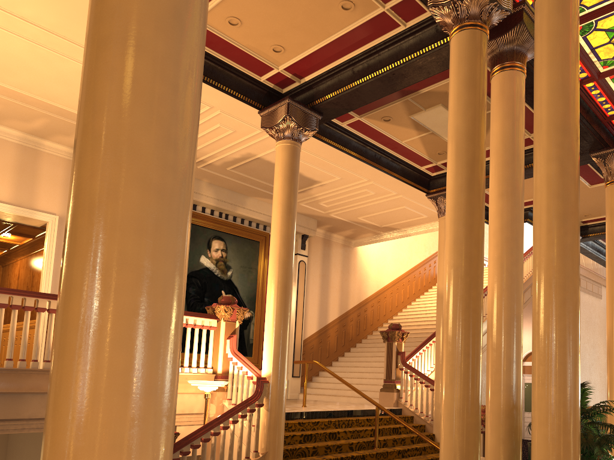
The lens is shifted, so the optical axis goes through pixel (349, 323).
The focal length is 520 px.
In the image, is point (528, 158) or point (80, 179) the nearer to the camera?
point (80, 179)

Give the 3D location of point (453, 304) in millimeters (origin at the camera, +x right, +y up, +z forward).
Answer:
(916, 160, 4562)

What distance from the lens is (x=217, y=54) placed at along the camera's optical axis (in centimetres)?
671

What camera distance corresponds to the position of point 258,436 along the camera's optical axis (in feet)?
22.4

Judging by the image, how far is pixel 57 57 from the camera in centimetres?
710

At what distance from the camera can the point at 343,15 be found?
5.94m

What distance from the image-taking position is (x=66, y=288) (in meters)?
1.44

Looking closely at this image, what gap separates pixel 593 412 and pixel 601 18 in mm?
4430

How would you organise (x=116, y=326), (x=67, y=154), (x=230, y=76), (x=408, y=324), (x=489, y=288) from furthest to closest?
(x=408, y=324) > (x=67, y=154) > (x=230, y=76) > (x=489, y=288) > (x=116, y=326)

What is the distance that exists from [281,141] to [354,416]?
5.04m

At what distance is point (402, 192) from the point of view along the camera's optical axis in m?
11.8

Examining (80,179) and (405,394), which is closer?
(80,179)

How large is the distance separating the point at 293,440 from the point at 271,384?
130 cm

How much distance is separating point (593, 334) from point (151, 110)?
71.9ft

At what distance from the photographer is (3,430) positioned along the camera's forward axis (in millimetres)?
5806

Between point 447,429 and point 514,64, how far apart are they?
3802 mm

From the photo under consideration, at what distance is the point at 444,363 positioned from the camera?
4588 millimetres

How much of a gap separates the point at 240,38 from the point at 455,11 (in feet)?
9.37

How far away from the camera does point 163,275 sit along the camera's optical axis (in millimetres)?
1494

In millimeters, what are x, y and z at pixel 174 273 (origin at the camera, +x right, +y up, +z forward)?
(-513, 145, 1531)

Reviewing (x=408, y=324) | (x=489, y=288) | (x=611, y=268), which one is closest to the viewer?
(x=489, y=288)

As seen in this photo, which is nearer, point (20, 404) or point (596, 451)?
point (596, 451)

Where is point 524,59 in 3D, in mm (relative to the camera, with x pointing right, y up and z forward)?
(1807, 2758, 5456)
